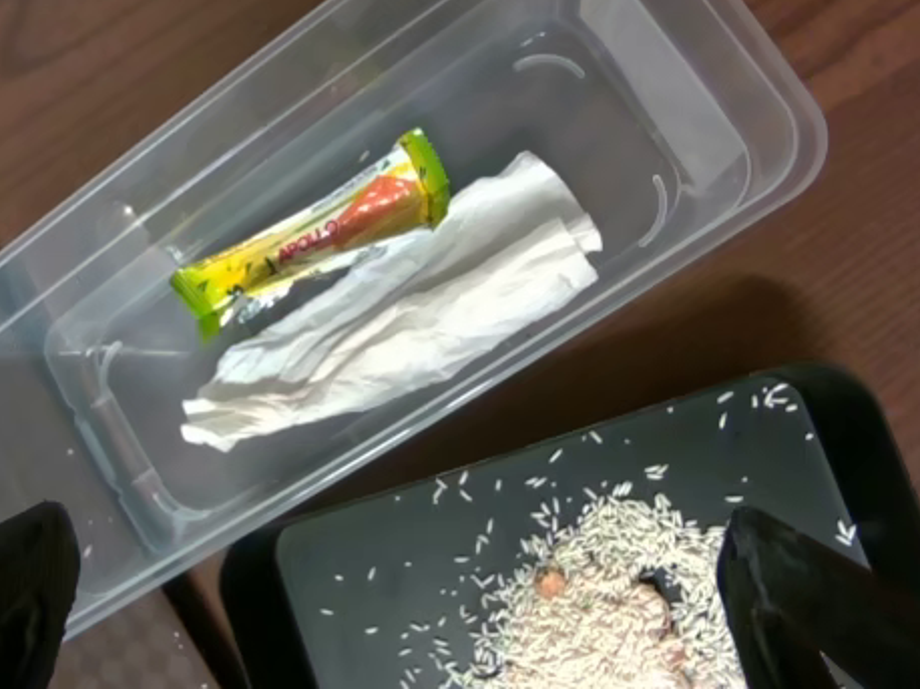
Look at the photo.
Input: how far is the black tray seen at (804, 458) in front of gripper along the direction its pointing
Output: Looks like 15.1 cm.
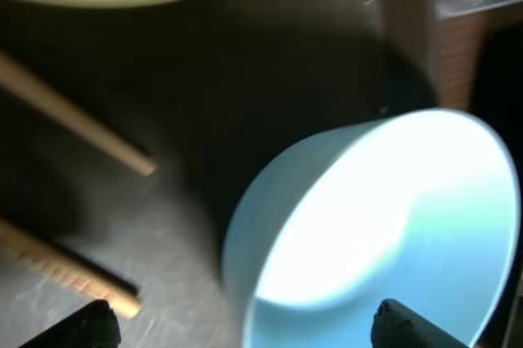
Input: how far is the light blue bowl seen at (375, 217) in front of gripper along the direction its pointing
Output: Looks like 6.8 cm.
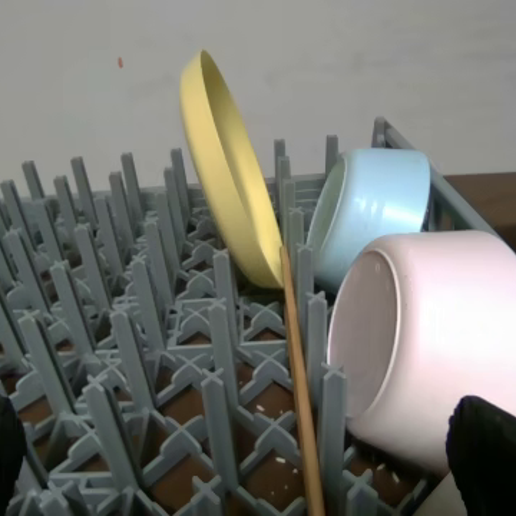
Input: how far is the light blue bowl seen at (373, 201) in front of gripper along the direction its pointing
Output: Looks like 20.1 cm.
